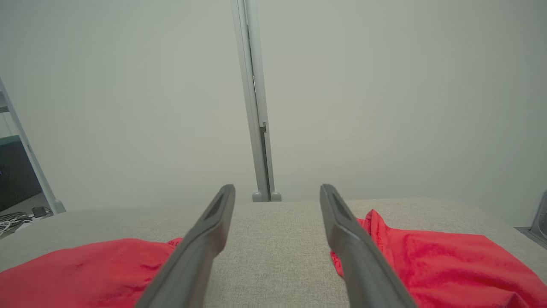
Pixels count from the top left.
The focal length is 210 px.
[request] Give me the depth of the spot at (280,205). In cm, please.
[reply] 46.6 cm.
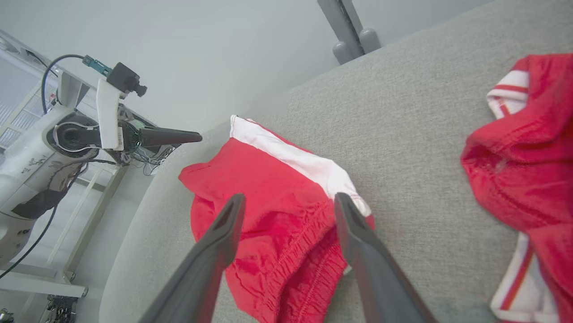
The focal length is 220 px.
[request] Give me the depth of the spot at (199,23). In cm, please.
[reply] 60.9 cm.
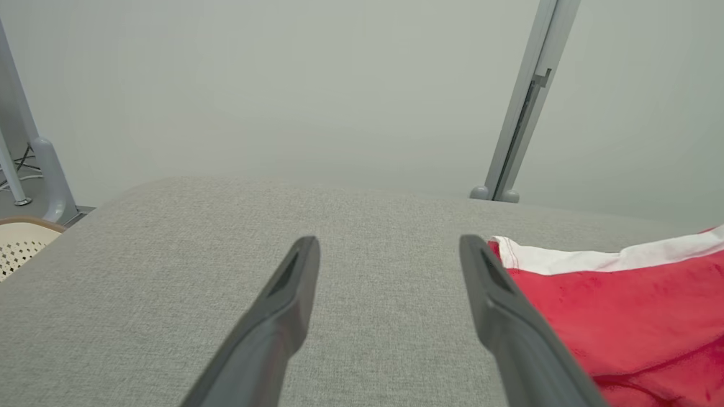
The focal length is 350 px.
[request] Give me the depth of the spot at (127,357). In cm, please.
[reply] 22.9 cm.
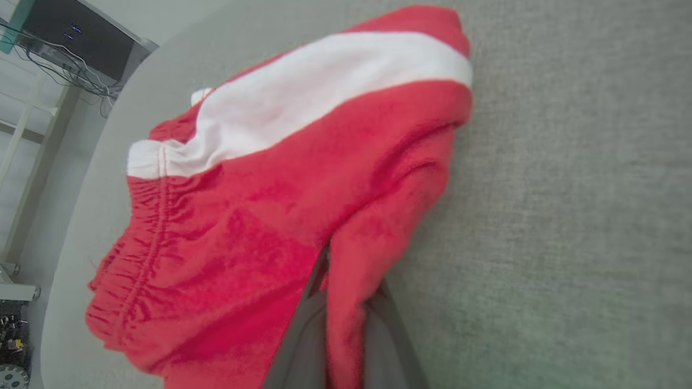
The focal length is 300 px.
[request] Give me the depth of the spot at (513,343). In cm, please.
[reply] 8.0 cm.
